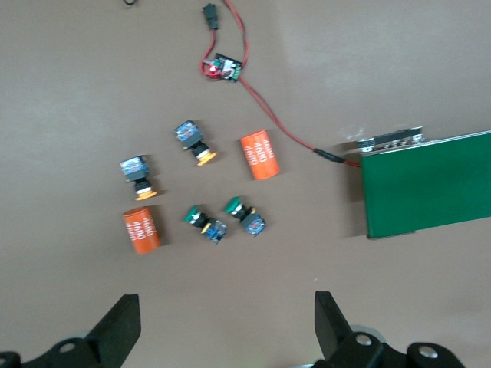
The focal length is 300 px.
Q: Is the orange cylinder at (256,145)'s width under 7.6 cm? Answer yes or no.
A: Yes
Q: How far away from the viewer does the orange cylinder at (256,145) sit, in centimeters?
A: The depth is 51.2 cm.
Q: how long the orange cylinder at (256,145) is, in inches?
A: I'd guess 3.2 in.
